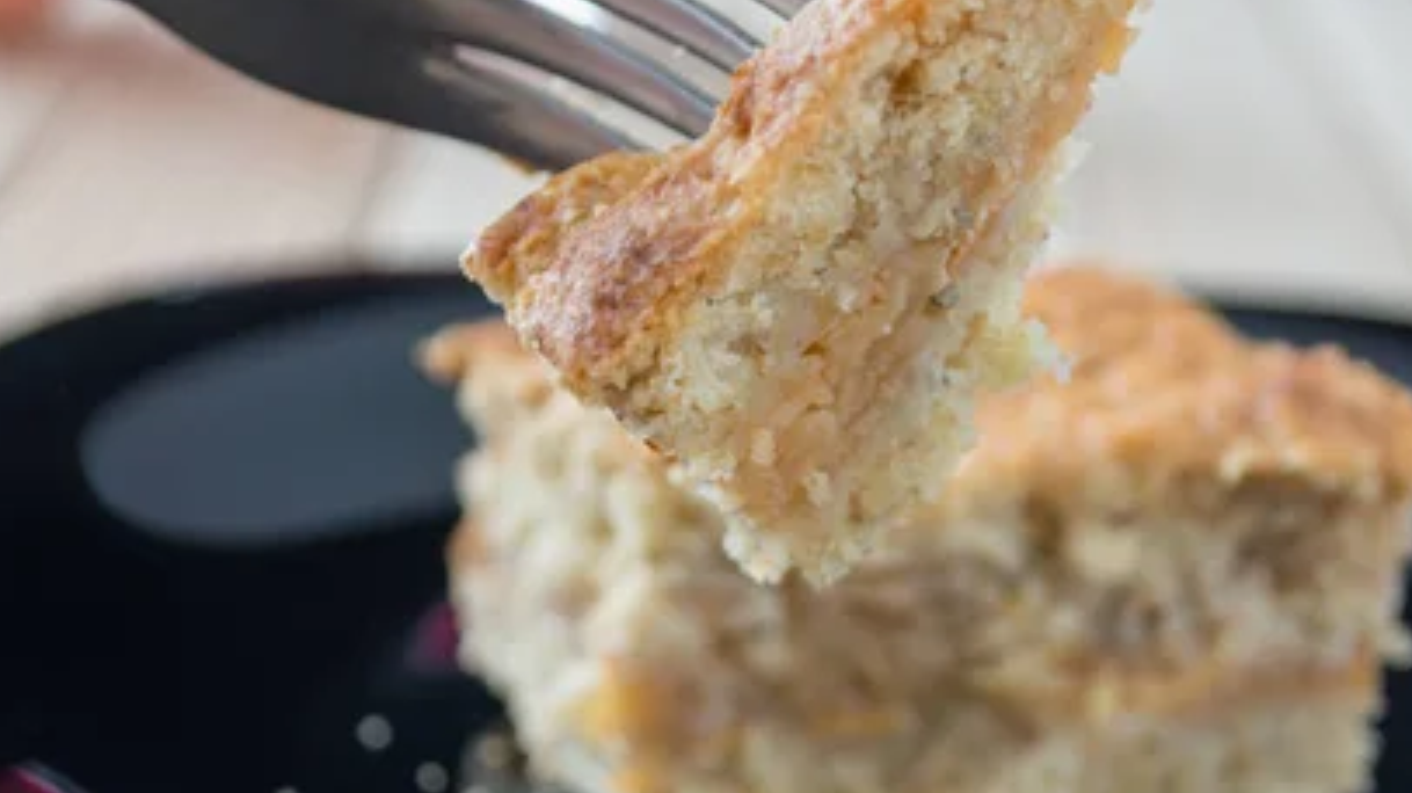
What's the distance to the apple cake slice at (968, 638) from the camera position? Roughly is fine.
29 centimetres
